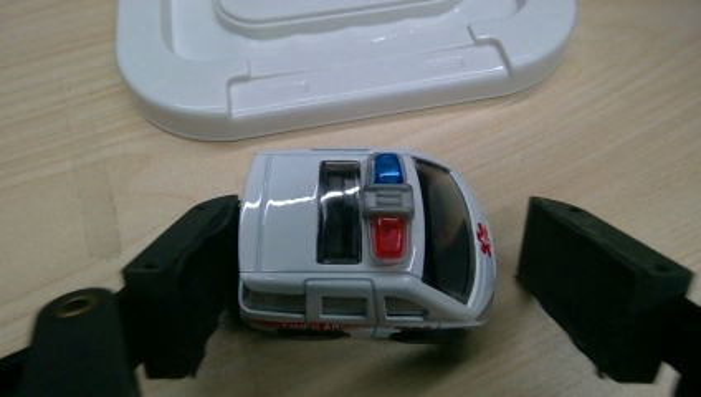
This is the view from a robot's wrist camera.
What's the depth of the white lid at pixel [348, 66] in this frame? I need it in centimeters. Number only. 12.2
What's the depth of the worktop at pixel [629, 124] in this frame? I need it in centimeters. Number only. 12.5
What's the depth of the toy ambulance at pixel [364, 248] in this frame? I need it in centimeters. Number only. 7.1
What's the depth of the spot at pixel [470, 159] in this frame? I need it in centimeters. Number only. 11.9
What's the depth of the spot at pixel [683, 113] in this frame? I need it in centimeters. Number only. 12.7
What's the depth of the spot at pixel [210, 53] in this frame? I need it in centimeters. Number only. 13.0
